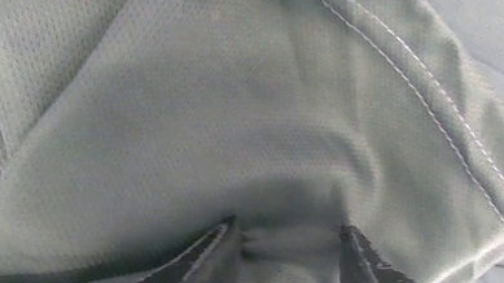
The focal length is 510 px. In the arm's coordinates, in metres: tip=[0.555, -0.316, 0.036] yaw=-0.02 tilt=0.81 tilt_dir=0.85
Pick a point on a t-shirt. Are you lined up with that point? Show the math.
T-shirt: pixel (285, 92)
Going straight down, the gripper lands at: (279, 228)
Error right in the image ≈ 0.002 m
Error up in the image ≈ 0.041 m
Image right, in the arm's axes = (cos(yaw), sin(yaw)) = (cos(-0.02), sin(-0.02)) = (1.000, -0.020)
Image up, in the arm's axes = (-sin(yaw), cos(yaw)) = (0.020, 1.000)
Move = error right * image right + error up * image up = 0.002 * (1.000, -0.020) + 0.041 * (0.020, 1.000) = (0.003, 0.041) m
Goal = tip + move = (0.555, -0.316) + (0.003, 0.041) = (0.558, -0.275) m
Length of the move = sqrt(0.003^2 + 0.041^2) = 0.041 m
Lined up (within 0.02 m)? 0.041 >= 0.02, so no
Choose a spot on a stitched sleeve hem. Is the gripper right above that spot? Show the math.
Stitched sleeve hem: pixel (439, 107)
Going straight down, the gripper lands at: (279, 228)
Error right in the image ≈ 0.046 m
Error up in the image ≈ 0.036 m
Image right, in the arm's axes = (cos(yaw), sin(yaw)) = (cos(-0.02), sin(-0.02)) = (1.000, -0.020)
Image up, in the arm's axes = (-sin(yaw), cos(yaw)) = (0.020, 1.000)
Move = error right * image right + error up * image up = 0.046 * (1.000, -0.020) + 0.036 * (0.020, 1.000) = (0.047, 0.035) m
Goal = tip + move = (0.555, -0.316) + (0.047, 0.035) = (0.602, -0.281) m
Length of the move = sqrt(0.047^2 + 0.035^2) = 0.059 m
Lined up (within 0.02 m)? 0.059 >= 0.02, so no
